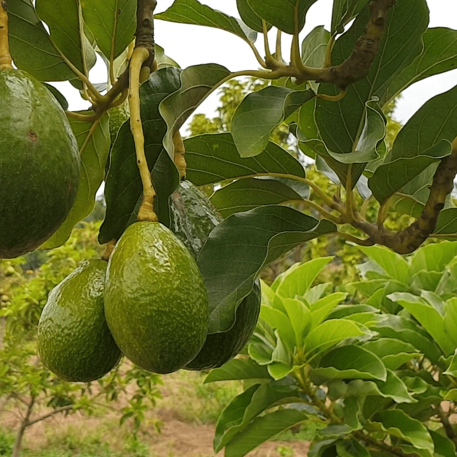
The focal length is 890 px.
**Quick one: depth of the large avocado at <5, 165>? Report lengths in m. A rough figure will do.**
about 0.60 meters

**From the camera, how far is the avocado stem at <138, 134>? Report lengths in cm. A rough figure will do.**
about 59 centimeters

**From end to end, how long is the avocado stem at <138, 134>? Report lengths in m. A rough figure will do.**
about 0.12 meters

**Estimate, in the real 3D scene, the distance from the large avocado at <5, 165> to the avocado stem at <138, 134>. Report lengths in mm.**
about 91 millimeters

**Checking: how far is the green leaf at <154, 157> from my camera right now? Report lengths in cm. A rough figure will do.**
about 66 centimeters

